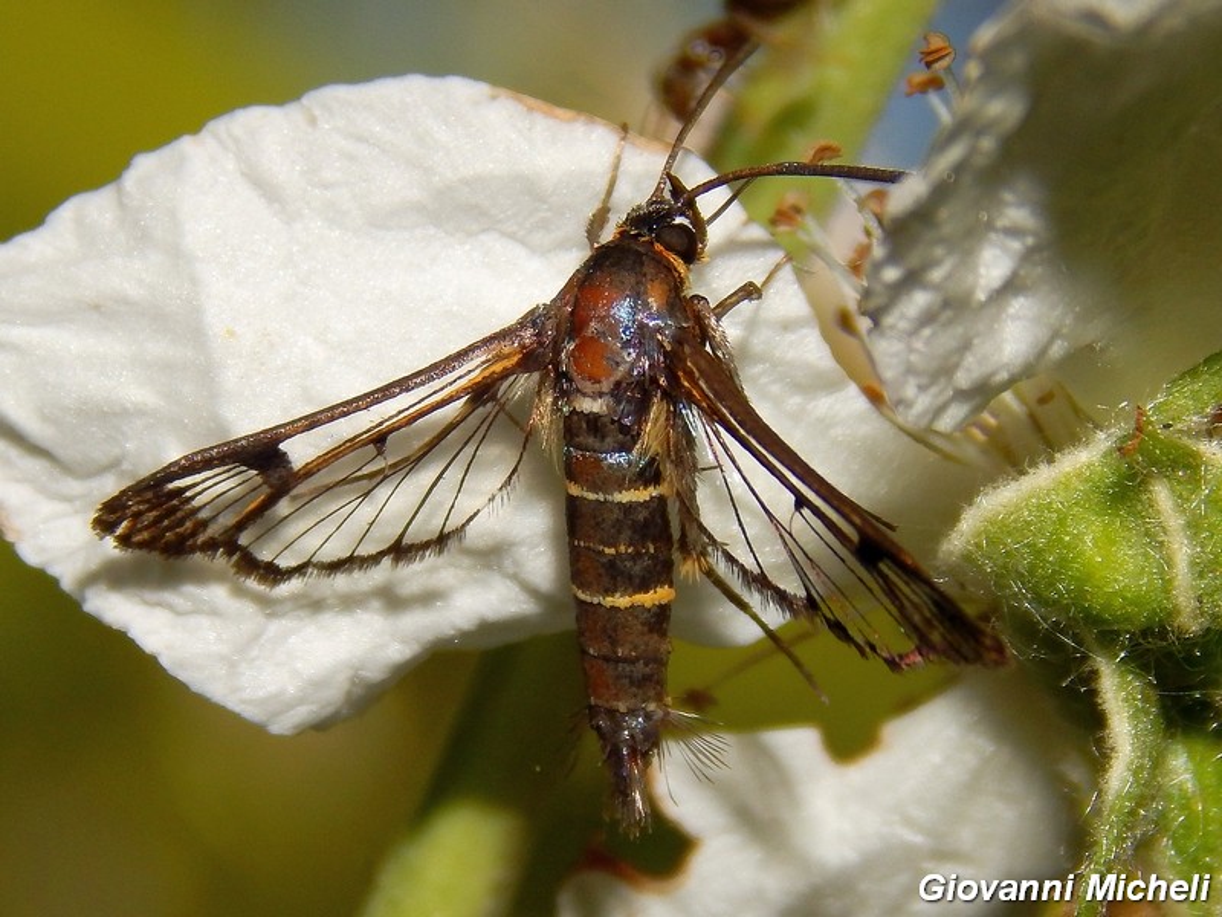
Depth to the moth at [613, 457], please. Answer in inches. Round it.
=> 2 in from the camera.
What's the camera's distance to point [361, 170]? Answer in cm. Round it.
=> 5 cm, roughly.
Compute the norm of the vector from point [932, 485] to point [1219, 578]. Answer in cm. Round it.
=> My estimate is 1 cm.
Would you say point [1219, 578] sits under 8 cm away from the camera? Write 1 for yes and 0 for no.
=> 1
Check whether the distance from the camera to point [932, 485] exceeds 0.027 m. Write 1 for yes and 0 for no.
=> 1
